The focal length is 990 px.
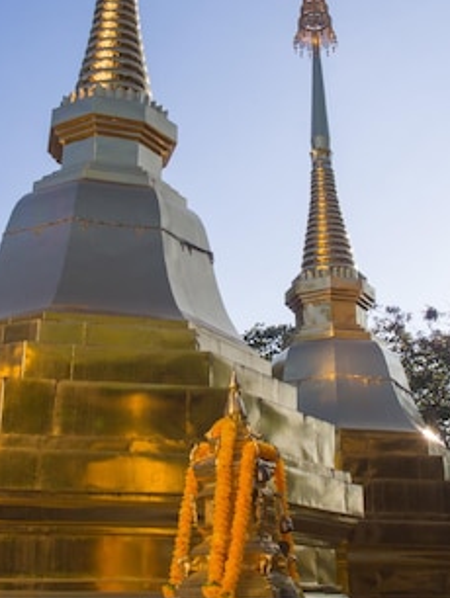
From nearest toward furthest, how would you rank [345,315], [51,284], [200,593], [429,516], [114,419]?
[200,593]
[114,419]
[51,284]
[429,516]
[345,315]

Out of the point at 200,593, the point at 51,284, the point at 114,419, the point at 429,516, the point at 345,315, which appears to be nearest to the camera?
the point at 200,593

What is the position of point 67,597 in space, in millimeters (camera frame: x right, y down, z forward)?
(-1397, 2645, 8896)

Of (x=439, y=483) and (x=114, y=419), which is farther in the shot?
(x=439, y=483)

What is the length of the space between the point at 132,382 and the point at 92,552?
1.77m

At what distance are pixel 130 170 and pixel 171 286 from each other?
2.05 meters

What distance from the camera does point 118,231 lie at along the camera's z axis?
12171 millimetres

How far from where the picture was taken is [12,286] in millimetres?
11895

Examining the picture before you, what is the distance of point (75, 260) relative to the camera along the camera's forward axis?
1175cm

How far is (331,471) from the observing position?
38.9 ft

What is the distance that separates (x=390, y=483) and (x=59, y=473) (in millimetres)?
7660

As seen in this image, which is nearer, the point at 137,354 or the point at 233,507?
the point at 233,507

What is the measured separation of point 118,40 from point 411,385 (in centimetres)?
1825

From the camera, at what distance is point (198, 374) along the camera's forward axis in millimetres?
10272

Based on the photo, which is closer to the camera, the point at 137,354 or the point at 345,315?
the point at 137,354

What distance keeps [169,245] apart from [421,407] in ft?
59.5

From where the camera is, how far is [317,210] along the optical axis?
20.3 m

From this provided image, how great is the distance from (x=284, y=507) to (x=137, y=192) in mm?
7222

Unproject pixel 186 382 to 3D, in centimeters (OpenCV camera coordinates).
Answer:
(-39, 85, 1022)

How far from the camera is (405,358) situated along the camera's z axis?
30844mm

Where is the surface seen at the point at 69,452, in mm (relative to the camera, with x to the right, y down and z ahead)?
(-1455, 1434, 9330)

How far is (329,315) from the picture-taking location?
18.4m

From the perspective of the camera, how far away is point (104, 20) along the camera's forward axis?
14.2m
